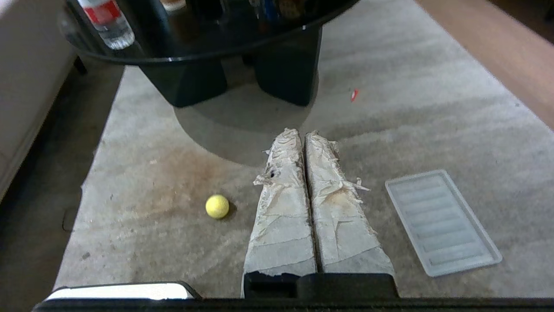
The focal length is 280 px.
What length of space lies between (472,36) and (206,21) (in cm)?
118.0

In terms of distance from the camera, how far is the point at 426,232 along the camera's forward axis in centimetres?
72.1

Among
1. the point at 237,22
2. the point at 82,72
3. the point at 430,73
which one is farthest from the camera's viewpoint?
the point at 82,72

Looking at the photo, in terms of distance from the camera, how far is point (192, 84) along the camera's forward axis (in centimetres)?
106.1

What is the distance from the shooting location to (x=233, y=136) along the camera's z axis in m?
1.015

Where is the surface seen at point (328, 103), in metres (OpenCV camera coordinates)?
(0.194, -0.202, 1.057)

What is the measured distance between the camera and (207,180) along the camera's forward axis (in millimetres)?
912

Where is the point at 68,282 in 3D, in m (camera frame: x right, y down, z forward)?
(-0.576, 0.346, 0.762)

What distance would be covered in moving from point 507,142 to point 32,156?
1692mm

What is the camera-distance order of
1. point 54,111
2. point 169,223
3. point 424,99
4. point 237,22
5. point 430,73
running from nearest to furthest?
point 237,22
point 169,223
point 424,99
point 430,73
point 54,111

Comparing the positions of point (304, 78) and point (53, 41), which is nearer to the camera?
point (304, 78)

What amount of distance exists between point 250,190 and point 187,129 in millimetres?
389

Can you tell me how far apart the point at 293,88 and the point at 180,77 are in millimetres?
416

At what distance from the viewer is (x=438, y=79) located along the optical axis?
3.500 ft

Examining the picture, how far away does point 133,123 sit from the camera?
112.9cm

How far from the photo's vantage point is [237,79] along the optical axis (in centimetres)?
121.2

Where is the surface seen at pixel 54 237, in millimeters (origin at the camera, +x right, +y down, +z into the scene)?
(-690, 249, 855)

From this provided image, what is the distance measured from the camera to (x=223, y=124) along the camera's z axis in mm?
1058

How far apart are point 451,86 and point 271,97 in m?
0.682

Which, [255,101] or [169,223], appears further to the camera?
[255,101]

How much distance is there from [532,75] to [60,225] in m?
1.722

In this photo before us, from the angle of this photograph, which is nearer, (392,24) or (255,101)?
(255,101)

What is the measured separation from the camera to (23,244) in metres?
0.854
